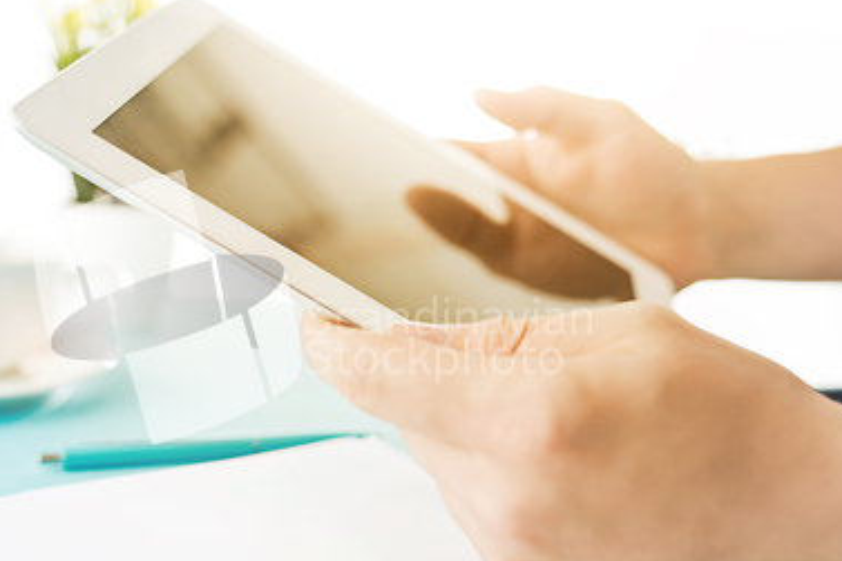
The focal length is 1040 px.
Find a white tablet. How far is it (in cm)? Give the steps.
Location: (318, 182)
Opposite edges: (54, 79), (662, 302)
Span in the image = sqrt((662 - 54)^2 + (302 - 79)^2) = 648 px
Physical span: about 27.7 cm
Depth = focal length * physical span / span in the image = 1040 * 27.7 / 648 = 44.5 cm
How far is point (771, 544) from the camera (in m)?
0.33
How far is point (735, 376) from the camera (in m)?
0.33
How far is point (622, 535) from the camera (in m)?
0.33
